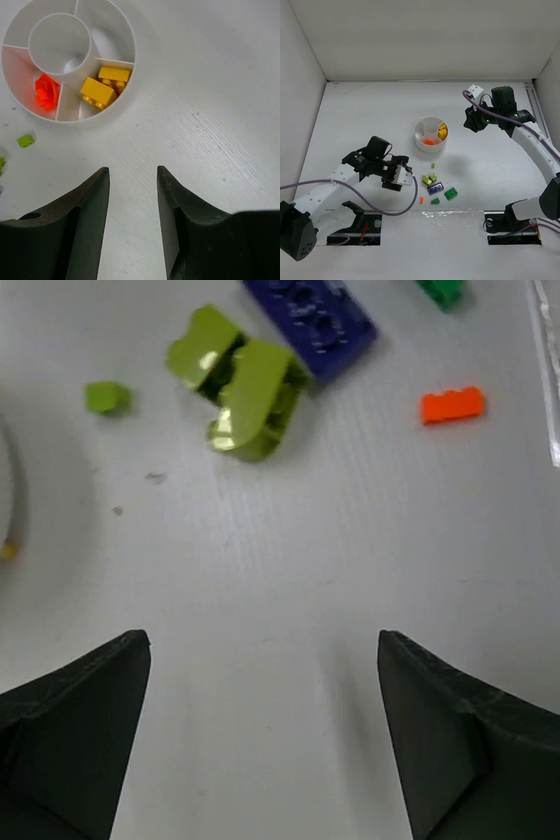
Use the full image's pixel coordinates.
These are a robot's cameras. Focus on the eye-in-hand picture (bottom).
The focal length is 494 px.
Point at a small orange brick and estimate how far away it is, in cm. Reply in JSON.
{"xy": [452, 403], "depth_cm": 20.1}
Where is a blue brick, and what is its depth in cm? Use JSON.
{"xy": [311, 324], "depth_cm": 20.7}
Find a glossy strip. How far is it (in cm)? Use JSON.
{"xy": [559, 421], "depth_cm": 19.5}
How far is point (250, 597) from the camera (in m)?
0.24
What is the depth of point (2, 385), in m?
0.26
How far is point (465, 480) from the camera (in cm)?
20.7
